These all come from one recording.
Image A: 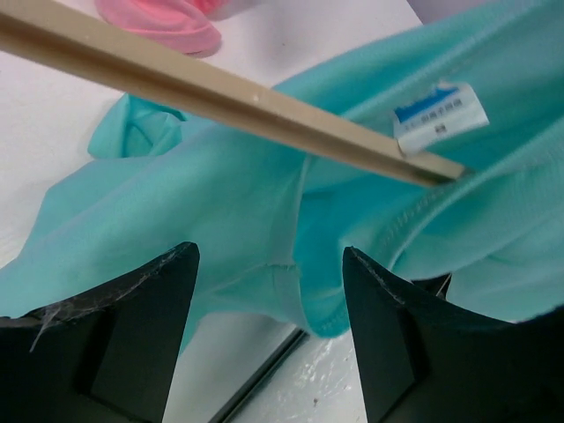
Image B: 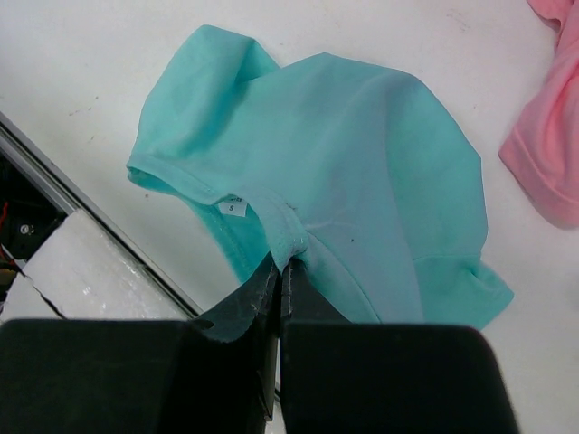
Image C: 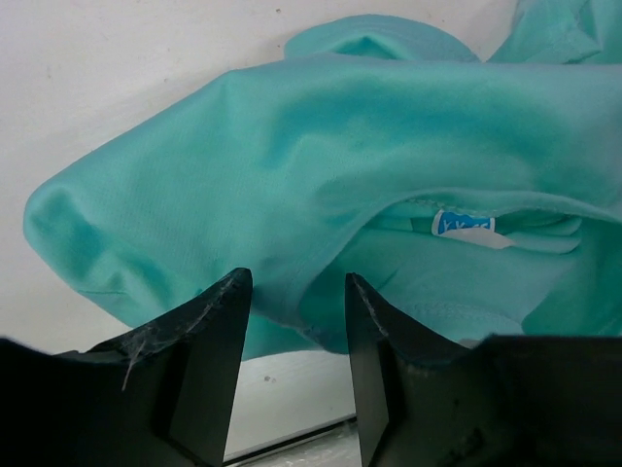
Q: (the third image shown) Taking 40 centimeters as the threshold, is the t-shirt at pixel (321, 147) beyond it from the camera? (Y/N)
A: N
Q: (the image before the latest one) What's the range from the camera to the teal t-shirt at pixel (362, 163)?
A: 24.9 centimeters
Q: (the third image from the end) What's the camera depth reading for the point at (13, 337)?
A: 5.0 centimeters
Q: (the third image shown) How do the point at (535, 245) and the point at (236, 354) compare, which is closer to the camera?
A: the point at (236, 354)
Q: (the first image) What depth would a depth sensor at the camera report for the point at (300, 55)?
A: 41.5 centimeters
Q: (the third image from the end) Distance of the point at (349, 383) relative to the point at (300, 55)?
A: 36.6 centimeters
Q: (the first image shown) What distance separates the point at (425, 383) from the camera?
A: 6.4 centimeters
